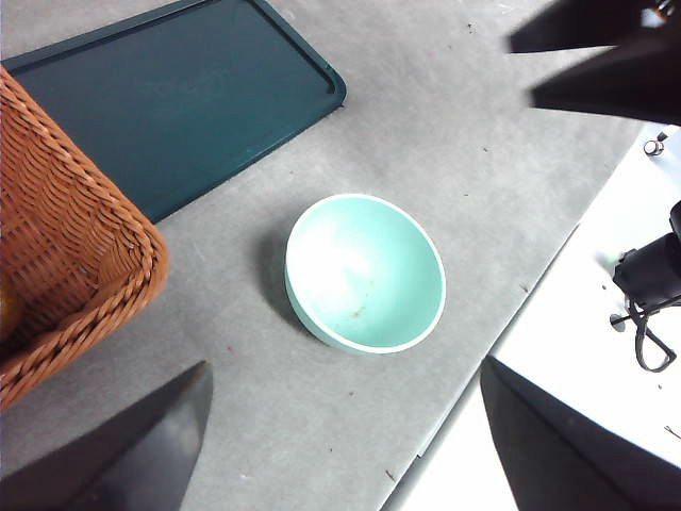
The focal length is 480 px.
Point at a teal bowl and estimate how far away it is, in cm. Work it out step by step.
Location: (365, 272)
Edge pixels: (285, 273), (443, 273)
Apparent span = 443 - 285 = 158 px
Actual span: about 12.0 cm
Distance = focal length * actual span / apparent span = 480 * 12.0 / 158 = 36.5 cm
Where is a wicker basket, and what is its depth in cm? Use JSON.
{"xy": [83, 256], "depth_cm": 30.5}
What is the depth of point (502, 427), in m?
0.11
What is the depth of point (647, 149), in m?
0.65
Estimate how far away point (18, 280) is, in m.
0.29
